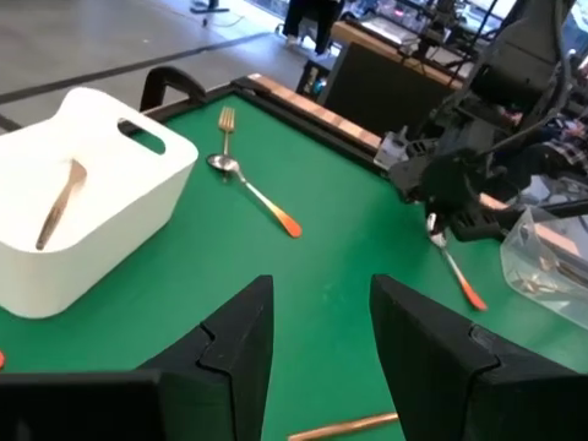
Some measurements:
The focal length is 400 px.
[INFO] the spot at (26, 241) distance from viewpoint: 22.9 centimetres
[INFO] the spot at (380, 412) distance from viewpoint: 33.3 centimetres
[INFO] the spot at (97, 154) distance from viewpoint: 40.0 centimetres
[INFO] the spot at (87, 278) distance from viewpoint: 29.6 centimetres
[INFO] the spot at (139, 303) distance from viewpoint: 32.3 centimetres
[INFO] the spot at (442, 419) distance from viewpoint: 6.8 centimetres
